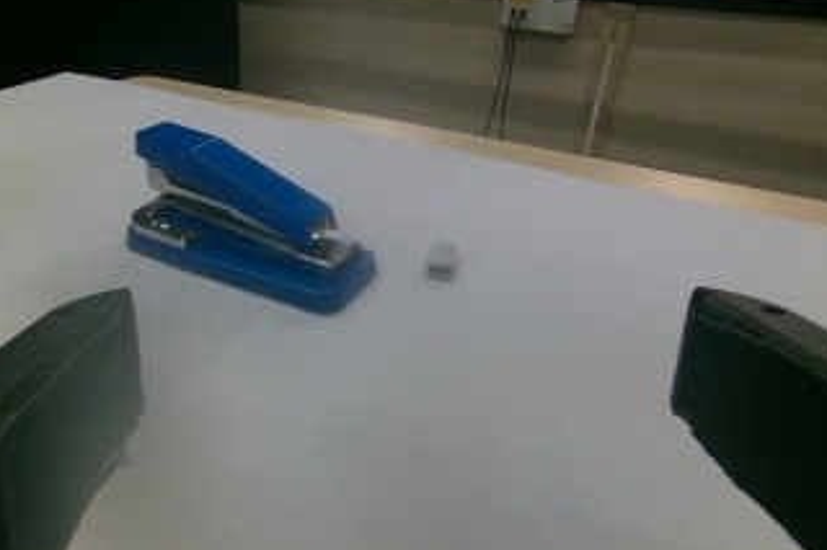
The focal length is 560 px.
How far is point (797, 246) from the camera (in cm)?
31.1
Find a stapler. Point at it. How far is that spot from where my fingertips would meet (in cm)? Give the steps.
Where the fingertips would meet: pixel (400, 303), depth ≈ 11.2 cm
Stapler: pixel (233, 225), depth ≈ 27.7 cm
Ahead = object depth - fingertip depth = 27.7 - 11.2 = 16.5 cm
Right of the fingertips ≈ -6.9 cm
Down from the fingertips ≈ -2.8 cm
Distance = sqrt(ahead^2 + right^2 + down^2) = sqrt(16.5^2 + (-6.9)^2 + (-2.8)^2) = 18.1 cm
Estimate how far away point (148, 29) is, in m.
1.094
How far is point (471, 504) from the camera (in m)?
0.175
